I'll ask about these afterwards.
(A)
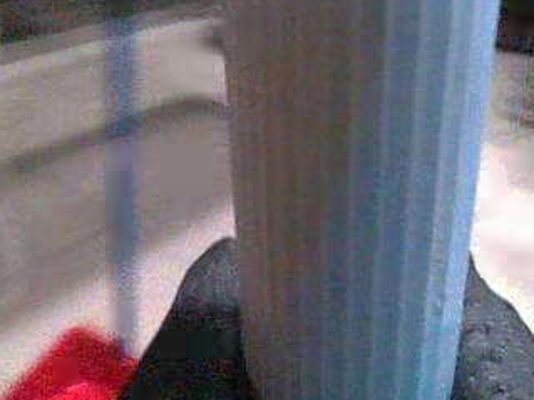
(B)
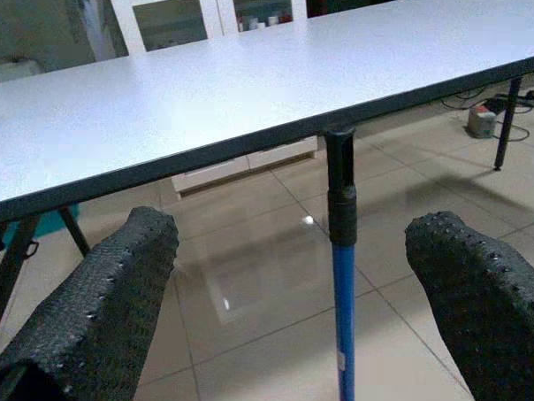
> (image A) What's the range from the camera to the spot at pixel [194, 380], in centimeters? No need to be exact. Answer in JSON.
{"result_cm": 6}
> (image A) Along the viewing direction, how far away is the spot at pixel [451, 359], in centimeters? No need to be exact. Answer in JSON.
{"result_cm": 6}
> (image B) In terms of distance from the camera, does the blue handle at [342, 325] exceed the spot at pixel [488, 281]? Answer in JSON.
{"result": true}
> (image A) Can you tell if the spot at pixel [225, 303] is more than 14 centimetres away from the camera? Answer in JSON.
{"result": false}
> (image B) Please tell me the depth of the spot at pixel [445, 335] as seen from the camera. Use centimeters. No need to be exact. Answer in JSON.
{"result_cm": 9}
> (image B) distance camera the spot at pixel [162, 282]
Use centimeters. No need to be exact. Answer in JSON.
{"result_cm": 9}
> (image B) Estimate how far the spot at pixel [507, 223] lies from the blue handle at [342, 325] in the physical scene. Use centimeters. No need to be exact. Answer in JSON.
{"result_cm": 107}
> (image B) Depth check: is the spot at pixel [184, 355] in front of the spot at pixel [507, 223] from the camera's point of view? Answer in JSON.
{"result": true}
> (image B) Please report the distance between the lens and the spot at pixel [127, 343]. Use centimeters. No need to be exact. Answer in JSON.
{"result_cm": 7}
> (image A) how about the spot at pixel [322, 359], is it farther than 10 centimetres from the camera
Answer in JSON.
{"result": false}
